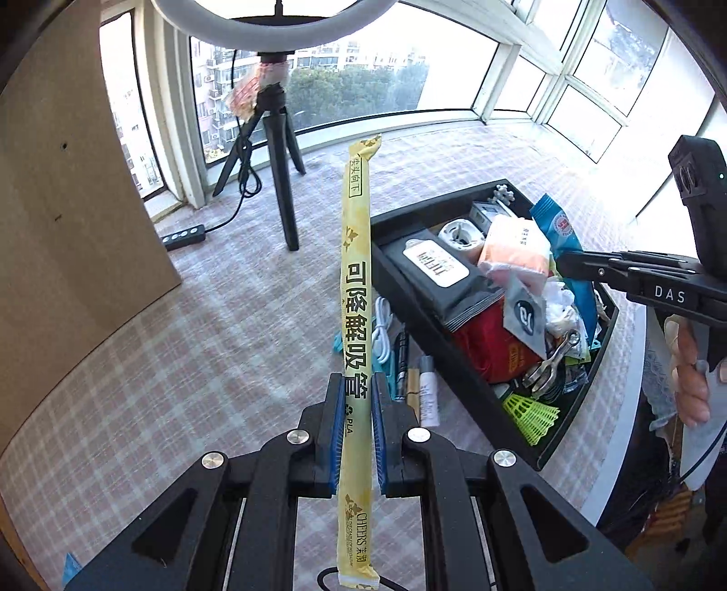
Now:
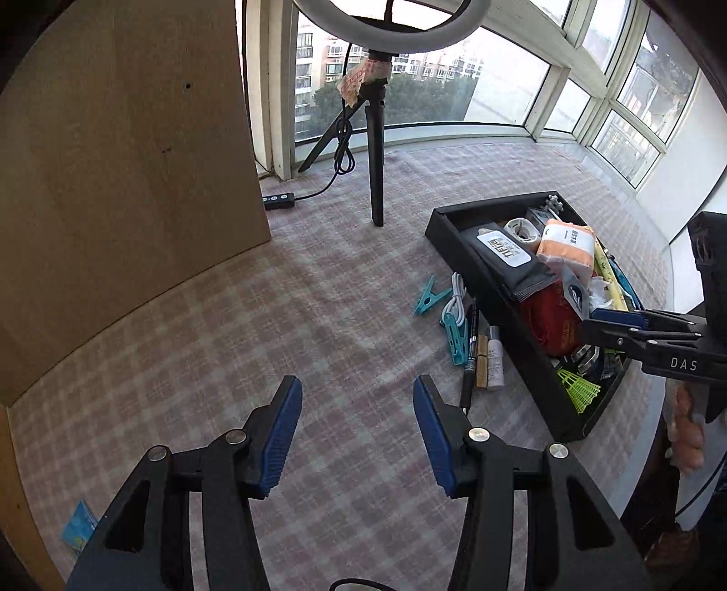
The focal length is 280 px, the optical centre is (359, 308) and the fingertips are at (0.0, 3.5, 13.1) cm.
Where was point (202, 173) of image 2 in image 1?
[96, 232]
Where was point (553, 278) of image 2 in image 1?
[496, 294]
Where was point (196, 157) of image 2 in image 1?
[87, 218]
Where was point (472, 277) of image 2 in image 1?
[399, 302]
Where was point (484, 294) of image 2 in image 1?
[413, 320]
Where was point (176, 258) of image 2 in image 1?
[95, 319]
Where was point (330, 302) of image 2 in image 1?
[240, 349]
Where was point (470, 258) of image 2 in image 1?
[393, 281]
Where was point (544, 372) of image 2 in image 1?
[488, 406]
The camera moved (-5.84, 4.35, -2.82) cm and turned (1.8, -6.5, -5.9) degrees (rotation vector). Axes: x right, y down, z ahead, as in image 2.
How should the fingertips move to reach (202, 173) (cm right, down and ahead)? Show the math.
In image 1: (96, 232)
Lens distortion: too large to triangulate
Estimated depth ≈ 20.3 cm
Right of the camera ≈ -14.3 cm
Down from the camera ≈ -12.3 cm
From the fingertips = (right, down, depth) − fingertips = (-14.3, -12.3, 20.3) − (0.0, 3.5, 13.1) = (-14.3, -15.8, 7.2) cm
Between the fingers? no
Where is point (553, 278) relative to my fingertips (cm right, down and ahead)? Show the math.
In image 1: (496, 294)
Lens distortion: too large to triangulate
Estimated depth ≈ 26.0 cm
Right of the camera ≈ 21.9 cm
Down from the camera ≈ -3.4 cm
From the fingertips = (right, down, depth) − fingertips = (21.9, -3.4, 26.0) − (0.0, 3.5, 13.1) = (21.9, -6.9, 12.9) cm
Between the fingers? no
